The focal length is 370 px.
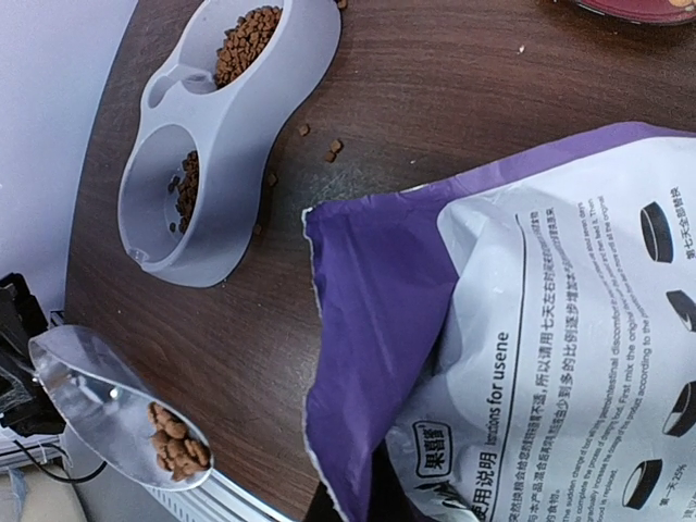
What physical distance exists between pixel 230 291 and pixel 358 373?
0.840 ft

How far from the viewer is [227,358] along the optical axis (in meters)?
0.306

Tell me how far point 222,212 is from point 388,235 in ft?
0.631

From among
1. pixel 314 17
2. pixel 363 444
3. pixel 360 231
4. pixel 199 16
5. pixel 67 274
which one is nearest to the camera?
pixel 363 444

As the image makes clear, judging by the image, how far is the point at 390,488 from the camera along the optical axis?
70 mm

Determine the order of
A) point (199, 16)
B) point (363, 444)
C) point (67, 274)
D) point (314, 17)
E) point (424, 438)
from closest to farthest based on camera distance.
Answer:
point (363, 444) → point (424, 438) → point (314, 17) → point (199, 16) → point (67, 274)

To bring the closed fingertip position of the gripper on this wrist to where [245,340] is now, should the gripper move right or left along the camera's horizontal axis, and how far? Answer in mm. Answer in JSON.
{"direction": "left", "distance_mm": 93}

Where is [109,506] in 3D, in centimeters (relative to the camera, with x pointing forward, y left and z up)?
(43.6, 41.9, -42.6)

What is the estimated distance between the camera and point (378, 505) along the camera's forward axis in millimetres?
64

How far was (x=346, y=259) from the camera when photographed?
0.343 ft

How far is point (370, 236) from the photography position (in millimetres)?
112

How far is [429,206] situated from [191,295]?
27.8 cm

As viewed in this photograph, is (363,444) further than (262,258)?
No

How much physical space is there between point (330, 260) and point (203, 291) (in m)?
0.254

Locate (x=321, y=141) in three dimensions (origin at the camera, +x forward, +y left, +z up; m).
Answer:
(0.271, 0.024, 0.088)

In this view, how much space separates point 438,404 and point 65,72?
667mm

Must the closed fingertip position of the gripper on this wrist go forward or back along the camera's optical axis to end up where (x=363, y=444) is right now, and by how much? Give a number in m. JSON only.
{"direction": "back", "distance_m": 0.029}

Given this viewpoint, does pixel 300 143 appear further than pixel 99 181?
No

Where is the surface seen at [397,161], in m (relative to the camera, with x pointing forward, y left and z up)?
(0.244, -0.030, 0.066)

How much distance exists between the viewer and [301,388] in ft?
0.893

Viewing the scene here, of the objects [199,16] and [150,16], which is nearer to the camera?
[199,16]

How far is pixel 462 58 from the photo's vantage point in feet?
0.737

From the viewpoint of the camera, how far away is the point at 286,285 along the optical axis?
0.918 feet

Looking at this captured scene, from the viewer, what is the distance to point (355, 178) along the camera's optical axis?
0.845 ft

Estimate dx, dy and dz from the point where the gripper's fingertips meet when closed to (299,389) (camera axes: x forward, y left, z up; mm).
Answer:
(181, 43, -48)

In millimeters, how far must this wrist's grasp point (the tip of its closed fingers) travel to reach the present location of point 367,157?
205

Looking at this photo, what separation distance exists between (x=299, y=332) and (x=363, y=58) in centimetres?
21.7
